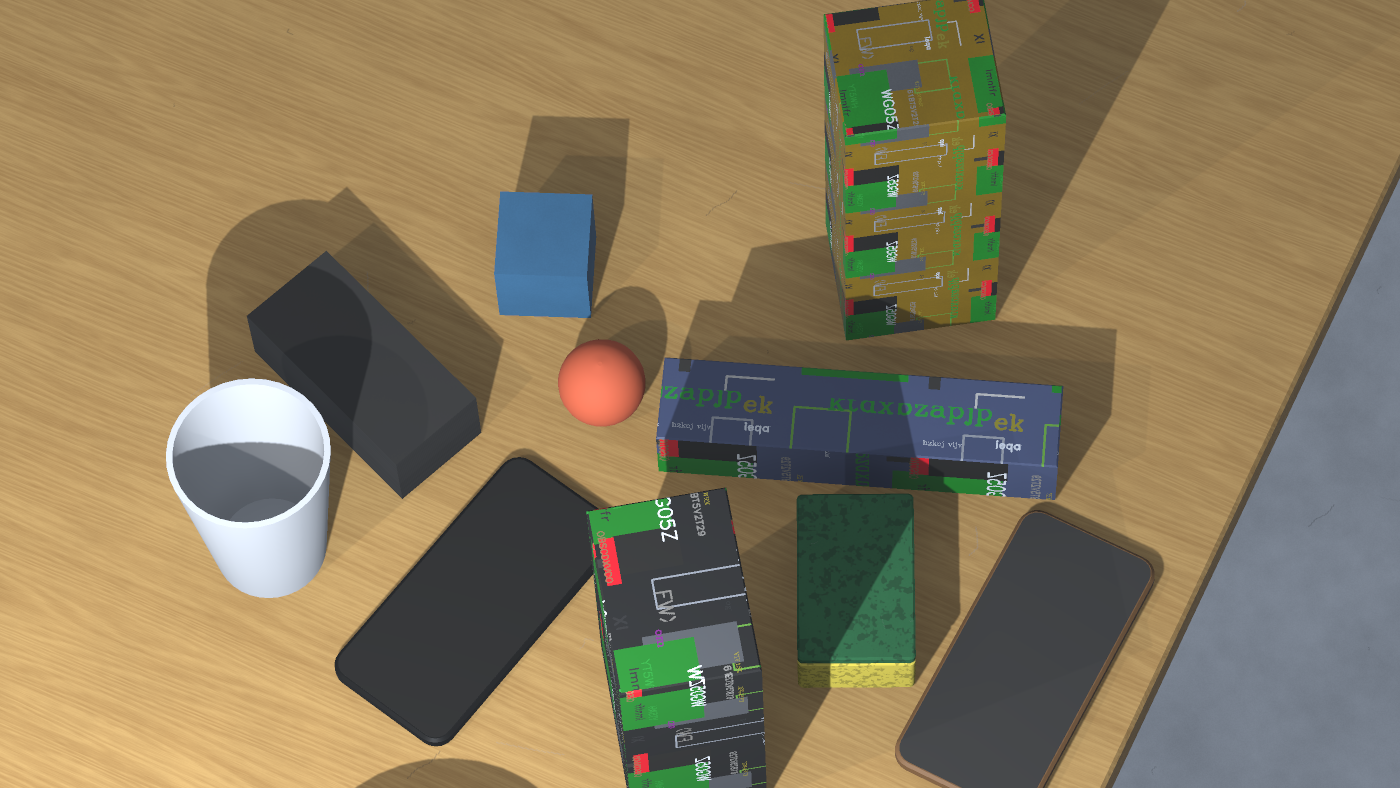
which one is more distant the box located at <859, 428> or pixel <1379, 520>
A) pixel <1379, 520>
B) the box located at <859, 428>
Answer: A)
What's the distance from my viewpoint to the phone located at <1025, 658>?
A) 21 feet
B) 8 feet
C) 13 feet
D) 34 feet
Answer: B)
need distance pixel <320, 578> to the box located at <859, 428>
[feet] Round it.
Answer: 1 foot.
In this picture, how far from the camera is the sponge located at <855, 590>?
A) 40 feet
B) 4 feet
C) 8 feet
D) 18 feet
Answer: C)
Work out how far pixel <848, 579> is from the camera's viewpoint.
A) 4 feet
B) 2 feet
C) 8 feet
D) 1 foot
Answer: C)
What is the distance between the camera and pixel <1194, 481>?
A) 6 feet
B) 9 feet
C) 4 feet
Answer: B)
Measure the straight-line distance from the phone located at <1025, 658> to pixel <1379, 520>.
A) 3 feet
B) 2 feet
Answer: A)
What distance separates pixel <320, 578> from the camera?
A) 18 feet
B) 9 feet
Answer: B)
